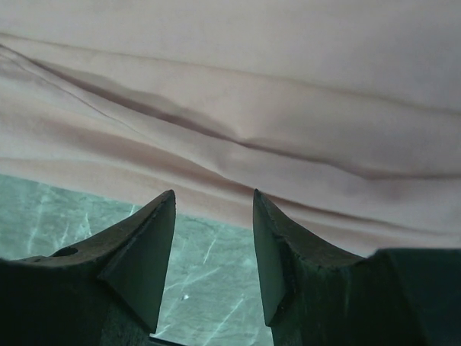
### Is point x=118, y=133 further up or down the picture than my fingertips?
Point x=118, y=133 is further up in the picture.

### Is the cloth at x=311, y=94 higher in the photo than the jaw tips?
Yes.

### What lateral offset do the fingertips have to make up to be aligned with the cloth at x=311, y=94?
Around 6.2 cm to the right.

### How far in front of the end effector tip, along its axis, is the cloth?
The cloth: 7.6 cm.

